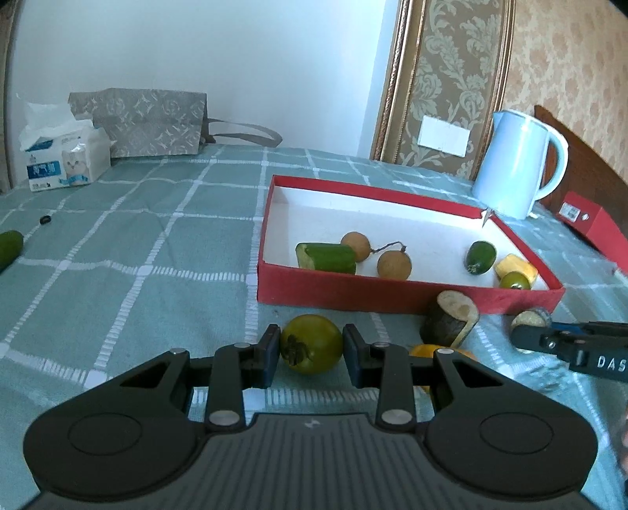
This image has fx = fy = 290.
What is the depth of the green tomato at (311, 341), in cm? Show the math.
True span ≈ 3.1 cm
Edges: (311, 314), (311, 374)
Span in the image = 374 - 314 = 60 px
Depth = focal length × true span / span in the image = 290 × 3.1 / 60 = 15.0 cm
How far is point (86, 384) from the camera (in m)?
0.12
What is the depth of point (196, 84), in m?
0.65
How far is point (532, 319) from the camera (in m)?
0.17
